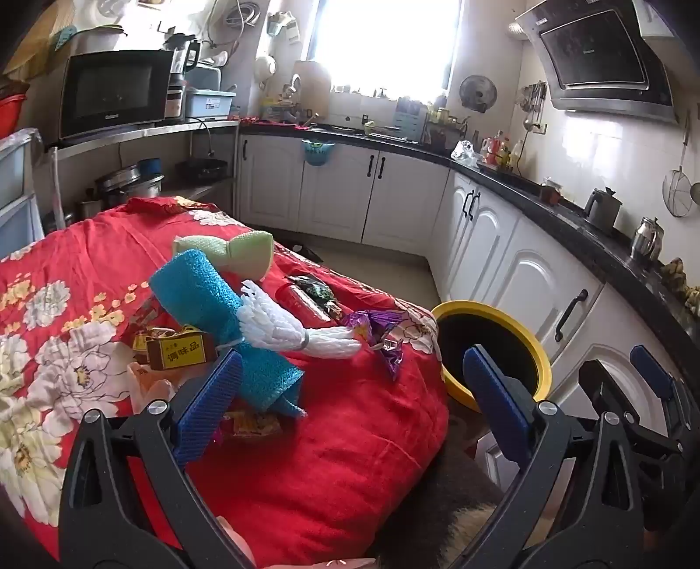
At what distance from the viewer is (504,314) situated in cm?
50.7

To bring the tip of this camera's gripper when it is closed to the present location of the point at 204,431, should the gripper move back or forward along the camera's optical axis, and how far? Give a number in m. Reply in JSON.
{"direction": "back", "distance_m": 0.062}

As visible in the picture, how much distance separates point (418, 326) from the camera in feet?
1.14

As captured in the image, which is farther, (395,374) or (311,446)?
(395,374)

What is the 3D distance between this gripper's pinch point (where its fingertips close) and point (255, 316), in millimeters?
93

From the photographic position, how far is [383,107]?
168.8 centimetres

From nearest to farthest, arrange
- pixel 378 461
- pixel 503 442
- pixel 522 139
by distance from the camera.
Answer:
1. pixel 503 442
2. pixel 378 461
3. pixel 522 139

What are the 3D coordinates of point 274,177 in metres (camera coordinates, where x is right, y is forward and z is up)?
(-0.449, 1.491, 0.606)

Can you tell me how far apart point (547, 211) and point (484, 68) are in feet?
5.81

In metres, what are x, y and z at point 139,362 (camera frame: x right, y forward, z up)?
(-0.219, 0.207, -0.087)

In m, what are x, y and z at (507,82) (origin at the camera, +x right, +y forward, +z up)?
(1.216, 1.392, 1.509)

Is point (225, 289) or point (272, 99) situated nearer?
point (225, 289)

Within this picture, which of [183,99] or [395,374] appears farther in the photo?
[183,99]

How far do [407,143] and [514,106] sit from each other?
1057 millimetres

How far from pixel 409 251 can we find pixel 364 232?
309mm

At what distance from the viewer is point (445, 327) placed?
0.51 metres

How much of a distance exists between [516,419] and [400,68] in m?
2.25

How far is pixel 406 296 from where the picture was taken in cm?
143.7

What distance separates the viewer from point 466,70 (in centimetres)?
142.6

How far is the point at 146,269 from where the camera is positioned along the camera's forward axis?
0.33 meters

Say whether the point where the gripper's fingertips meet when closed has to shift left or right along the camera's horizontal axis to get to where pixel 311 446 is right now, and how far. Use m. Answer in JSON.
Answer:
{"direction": "left", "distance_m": 0.031}

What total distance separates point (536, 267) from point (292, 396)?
25.48 inches

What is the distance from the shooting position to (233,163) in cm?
142.8

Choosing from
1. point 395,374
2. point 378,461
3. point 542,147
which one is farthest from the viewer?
point 542,147

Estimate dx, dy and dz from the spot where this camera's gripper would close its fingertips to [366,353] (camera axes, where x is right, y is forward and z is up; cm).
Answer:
(1.9, 15.9, -4.9)

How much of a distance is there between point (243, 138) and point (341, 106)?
0.81 meters

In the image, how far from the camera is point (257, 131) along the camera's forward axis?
1.34 meters
